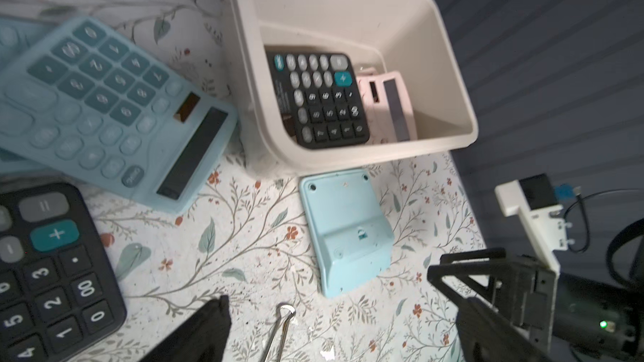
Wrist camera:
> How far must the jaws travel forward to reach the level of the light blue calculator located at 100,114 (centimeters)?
Approx. 13.4 cm.
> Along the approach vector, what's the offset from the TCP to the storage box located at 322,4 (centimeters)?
Approx. 29.1 cm.
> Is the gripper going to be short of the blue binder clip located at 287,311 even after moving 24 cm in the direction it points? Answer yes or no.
No.
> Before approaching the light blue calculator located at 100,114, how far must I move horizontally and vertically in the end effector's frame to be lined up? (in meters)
0.195 m to the left; 0.039 m up.
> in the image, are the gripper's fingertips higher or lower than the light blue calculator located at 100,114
Lower.
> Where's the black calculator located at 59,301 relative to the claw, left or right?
Left.
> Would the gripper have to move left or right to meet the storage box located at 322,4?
Left.
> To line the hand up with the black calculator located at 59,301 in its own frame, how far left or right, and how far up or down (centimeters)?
19.8 cm to the left; 6.4 cm down.
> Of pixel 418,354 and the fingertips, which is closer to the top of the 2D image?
The fingertips.
